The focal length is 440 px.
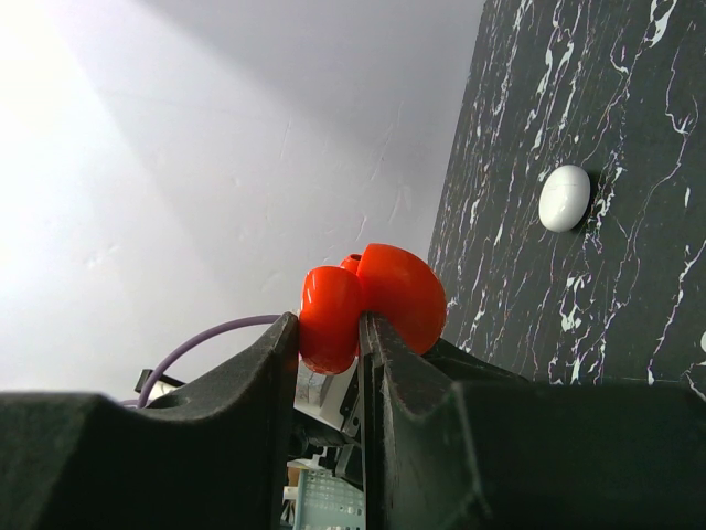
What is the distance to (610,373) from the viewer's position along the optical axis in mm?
251

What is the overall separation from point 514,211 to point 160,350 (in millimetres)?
853

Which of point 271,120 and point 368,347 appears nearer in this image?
point 368,347

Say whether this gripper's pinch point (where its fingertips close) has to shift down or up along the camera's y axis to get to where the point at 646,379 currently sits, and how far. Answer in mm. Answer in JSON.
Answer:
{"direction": "down", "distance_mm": 40}

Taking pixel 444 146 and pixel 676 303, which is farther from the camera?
pixel 444 146

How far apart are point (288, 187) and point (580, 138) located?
634 millimetres

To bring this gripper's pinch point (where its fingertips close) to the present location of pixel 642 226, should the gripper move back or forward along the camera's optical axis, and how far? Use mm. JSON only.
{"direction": "forward", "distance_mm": 97}

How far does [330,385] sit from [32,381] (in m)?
1.027

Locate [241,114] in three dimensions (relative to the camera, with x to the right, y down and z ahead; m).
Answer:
(-0.222, -0.304, 0.850)

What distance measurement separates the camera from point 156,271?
94.1 cm

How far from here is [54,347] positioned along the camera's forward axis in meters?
0.993

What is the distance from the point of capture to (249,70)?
0.828 m

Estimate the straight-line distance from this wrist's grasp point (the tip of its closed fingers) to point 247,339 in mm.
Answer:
865

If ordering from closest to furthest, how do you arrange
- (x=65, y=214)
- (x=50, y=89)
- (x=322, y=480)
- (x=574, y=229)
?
(x=574, y=229) → (x=50, y=89) → (x=65, y=214) → (x=322, y=480)

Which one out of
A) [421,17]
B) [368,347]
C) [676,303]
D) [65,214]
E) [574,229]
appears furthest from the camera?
[65,214]

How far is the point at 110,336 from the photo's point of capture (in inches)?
38.75

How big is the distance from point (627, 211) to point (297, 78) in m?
0.712

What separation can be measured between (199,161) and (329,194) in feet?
0.893

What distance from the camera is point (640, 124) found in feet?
0.868

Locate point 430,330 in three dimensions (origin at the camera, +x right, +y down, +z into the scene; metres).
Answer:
(0.027, 0.021, 0.151)

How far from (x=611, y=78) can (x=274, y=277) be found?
29.17 inches

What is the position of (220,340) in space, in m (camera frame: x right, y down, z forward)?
(-0.300, 0.160, 0.973)

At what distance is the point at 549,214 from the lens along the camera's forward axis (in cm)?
32.3

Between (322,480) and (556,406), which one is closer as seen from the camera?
(556,406)

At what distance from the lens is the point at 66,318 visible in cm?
97.5

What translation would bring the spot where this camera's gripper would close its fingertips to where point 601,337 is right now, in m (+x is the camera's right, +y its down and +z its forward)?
(0.161, 0.025, 0.117)

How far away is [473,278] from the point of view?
21.46 inches
